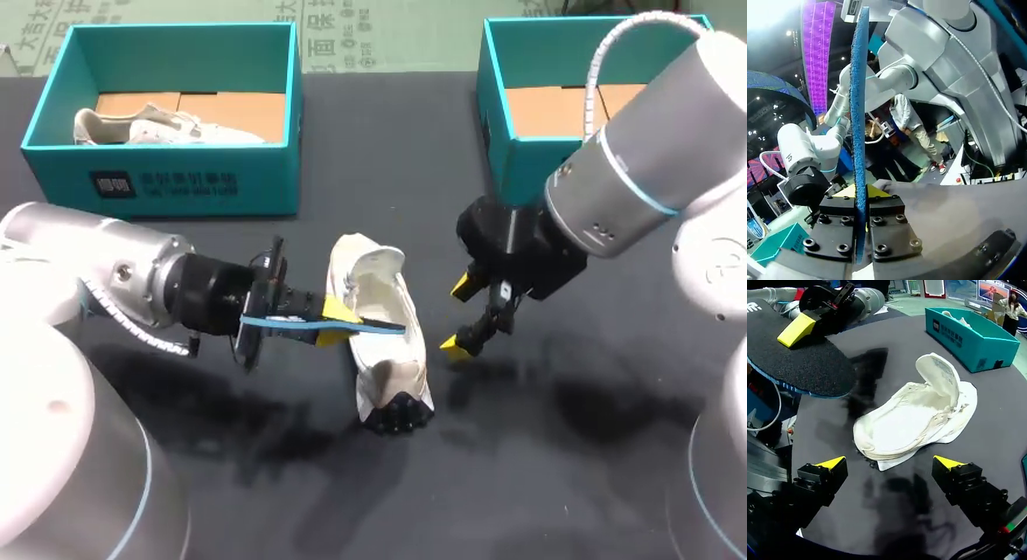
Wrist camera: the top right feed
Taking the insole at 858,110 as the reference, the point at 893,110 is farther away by 198.9 cm.
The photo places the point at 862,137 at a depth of 7.5 cm.
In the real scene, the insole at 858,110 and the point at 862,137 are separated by 1.7 cm, point to point.
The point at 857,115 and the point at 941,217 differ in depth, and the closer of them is the point at 857,115.
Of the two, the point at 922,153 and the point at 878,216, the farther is the point at 922,153.
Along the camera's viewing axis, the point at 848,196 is 8.4 cm out.
